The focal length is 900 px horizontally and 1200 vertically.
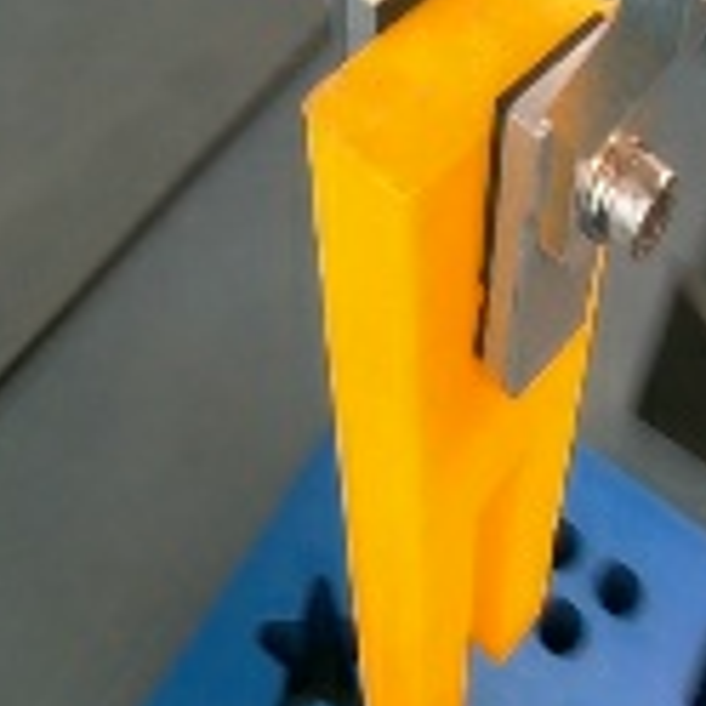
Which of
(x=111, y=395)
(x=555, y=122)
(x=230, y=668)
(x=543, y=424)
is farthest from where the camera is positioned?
(x=111, y=395)

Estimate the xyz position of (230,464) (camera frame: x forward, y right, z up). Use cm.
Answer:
(40.7, -5.5, -3.8)

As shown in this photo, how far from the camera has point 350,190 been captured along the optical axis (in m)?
0.126

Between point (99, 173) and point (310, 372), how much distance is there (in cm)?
12.9

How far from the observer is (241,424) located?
417mm

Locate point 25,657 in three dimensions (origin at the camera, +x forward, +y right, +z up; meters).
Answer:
(0.362, -0.132, -0.093)

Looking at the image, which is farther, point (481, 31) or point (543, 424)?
point (543, 424)

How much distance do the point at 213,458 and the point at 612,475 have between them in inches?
6.97

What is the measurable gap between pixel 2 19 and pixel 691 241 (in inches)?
13.85

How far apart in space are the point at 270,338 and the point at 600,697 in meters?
0.212

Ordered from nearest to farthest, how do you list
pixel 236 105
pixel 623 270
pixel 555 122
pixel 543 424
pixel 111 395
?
pixel 555 122, pixel 543 424, pixel 111 395, pixel 623 270, pixel 236 105

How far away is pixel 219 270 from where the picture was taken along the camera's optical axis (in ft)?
1.520

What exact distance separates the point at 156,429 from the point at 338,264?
295 millimetres

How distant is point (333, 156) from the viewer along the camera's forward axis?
0.412ft

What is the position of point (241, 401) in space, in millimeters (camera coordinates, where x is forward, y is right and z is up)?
(424, -52, -18)

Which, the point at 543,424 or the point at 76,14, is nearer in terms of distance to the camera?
the point at 543,424

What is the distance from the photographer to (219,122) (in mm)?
509

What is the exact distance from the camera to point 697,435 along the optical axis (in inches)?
15.76

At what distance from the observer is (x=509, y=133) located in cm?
11.6

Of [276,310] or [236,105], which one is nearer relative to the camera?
[276,310]

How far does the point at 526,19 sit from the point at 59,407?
1.103ft

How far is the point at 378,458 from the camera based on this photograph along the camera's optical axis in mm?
155

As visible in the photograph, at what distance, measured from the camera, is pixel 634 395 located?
42.5 centimetres
